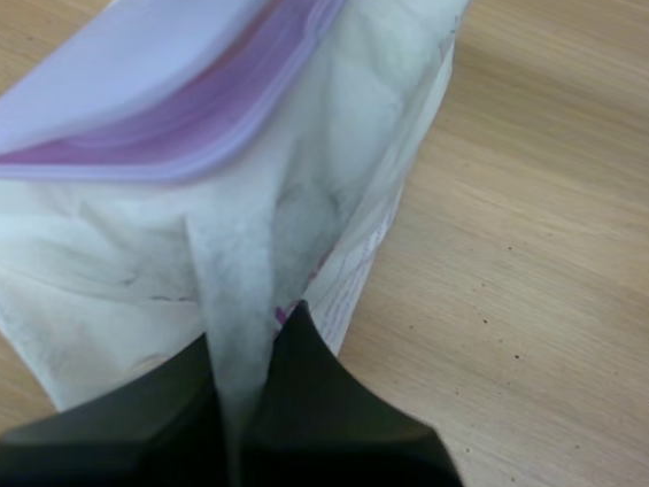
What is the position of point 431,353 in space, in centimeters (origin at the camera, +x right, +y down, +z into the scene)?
(3.9, 4.0, 16.6)

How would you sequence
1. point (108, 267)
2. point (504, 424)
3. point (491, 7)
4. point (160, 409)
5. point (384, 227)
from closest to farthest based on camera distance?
1. point (160, 409)
2. point (108, 267)
3. point (504, 424)
4. point (384, 227)
5. point (491, 7)

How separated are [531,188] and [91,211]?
0.584ft

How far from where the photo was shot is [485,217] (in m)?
0.193

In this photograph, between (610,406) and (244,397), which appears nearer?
(244,397)

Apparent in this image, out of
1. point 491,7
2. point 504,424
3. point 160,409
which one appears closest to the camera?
point 160,409

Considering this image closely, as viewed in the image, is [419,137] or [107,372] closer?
[107,372]

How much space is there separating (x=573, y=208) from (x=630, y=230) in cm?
2.6

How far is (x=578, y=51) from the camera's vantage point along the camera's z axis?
9.61 inches

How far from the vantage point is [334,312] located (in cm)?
16.8

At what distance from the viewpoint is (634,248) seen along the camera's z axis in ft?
0.638

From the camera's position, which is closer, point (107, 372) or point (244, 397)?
point (244, 397)

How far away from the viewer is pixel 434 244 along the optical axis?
0.606 ft

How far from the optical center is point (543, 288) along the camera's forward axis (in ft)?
0.597

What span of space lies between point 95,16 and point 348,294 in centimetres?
18.6

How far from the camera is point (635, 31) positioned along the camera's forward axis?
25.6cm

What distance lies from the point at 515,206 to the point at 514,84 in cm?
7.4

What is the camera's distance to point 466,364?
0.166m

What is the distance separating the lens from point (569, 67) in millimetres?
238

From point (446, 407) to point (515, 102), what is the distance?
0.501 feet

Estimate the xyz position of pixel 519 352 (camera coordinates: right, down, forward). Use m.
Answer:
(0.074, 0.041, 0.170)

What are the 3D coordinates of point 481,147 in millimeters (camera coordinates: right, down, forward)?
(73, -45, 209)

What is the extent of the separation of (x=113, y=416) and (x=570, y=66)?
26.7 centimetres
